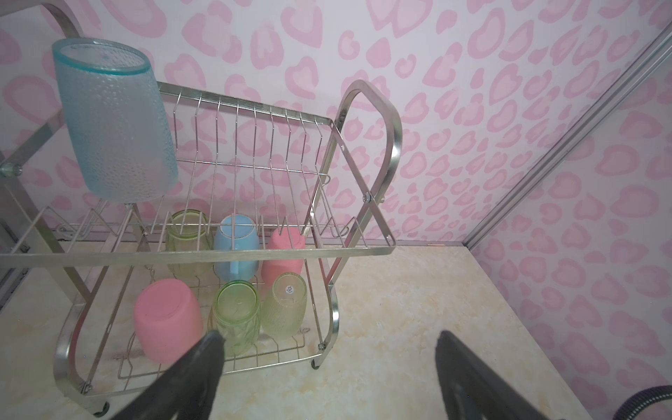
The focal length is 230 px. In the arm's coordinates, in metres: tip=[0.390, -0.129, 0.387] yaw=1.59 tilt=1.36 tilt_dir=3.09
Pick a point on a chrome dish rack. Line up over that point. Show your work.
Chrome dish rack: at (129, 256)
Where the gripper would land: below the picture
Offset right in the picture ≈ -0.113 m
Offset up in the picture ≈ 0.058 m
Picture right, in the arm's axes = (cos(yaw), sin(yaw)) = (cos(1.59), sin(1.59)) = (-0.019, 1.000)
Picture up, in the arm's axes = (-sin(yaw), cos(yaw)) = (-1.000, -0.019)
Move = offset right × picture right + offset up × picture up = -0.113 × (-0.019, 1.000) + 0.058 × (-1.000, -0.019) = (-0.056, -0.114) m
Goal = tip + move = (0.390, -0.129) + (-0.056, -0.114) = (0.334, -0.243) m
Length of the move = √((-0.056)² + (-0.114)²) = 0.127 m
Already lined up (within 0.02 m)? 0.127 ≥ 0.02, so no
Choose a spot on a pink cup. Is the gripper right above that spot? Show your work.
Pink cup: at (166, 312)
Where the gripper would land: below the picture
Offset right in the picture ≈ -0.131 m
Offset up in the picture ≈ 0.107 m
Picture right, in the arm's axes = (cos(yaw), sin(yaw)) = (cos(1.59), sin(1.59)) = (-0.019, 1.000)
Picture up, in the arm's axes = (-sin(yaw), cos(yaw)) = (-1.000, -0.019)
Move = offset right × picture right + offset up × picture up = -0.131 × (-0.019, 1.000) + 0.107 × (-1.000, -0.019) = (-0.105, -0.133) m
Goal = tip + move = (0.390, -0.129) + (-0.105, -0.133) = (0.285, -0.262) m
Length of the move = √((-0.105)² + (-0.133)²) = 0.169 m
Lined up (within 0.02 m)? 0.169 ≥ 0.02, so no
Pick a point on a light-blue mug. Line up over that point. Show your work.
Light-blue mug: at (232, 270)
Where the gripper would land: below the picture
Offset right in the picture ≈ -0.080 m
Offset up in the picture ≈ 0.201 m
Picture right, in the arm's axes = (cos(yaw), sin(yaw)) = (cos(1.59), sin(1.59)) = (-0.019, 1.000)
Picture up, in the arm's axes = (-sin(yaw), cos(yaw)) = (-1.000, -0.019)
Move = offset right × picture right + offset up × picture up = -0.080 × (-0.019, 1.000) + 0.201 × (-1.000, -0.019) = (-0.199, -0.084) m
Goal = tip + move = (0.390, -0.129) + (-0.199, -0.084) = (0.191, -0.213) m
Length of the move = √((-0.199)² + (-0.084)²) = 0.216 m
Already lined up (within 0.02 m)? 0.216 ≥ 0.02, so no
